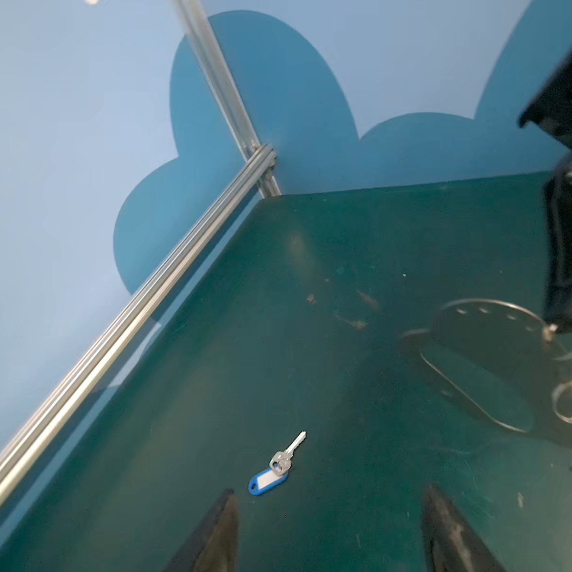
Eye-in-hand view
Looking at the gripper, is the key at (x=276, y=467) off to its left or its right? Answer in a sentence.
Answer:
Relative to the end effector, the key at (x=276, y=467) falls on the left.
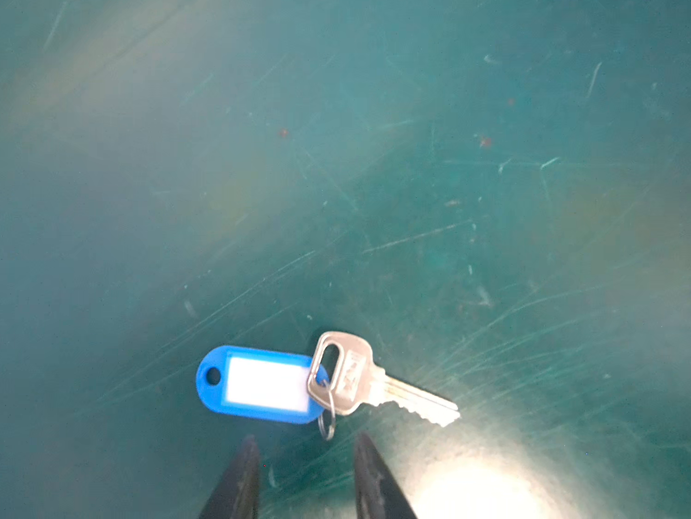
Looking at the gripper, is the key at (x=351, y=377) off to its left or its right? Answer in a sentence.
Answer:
Relative to the end effector, the key at (x=351, y=377) falls on the right.
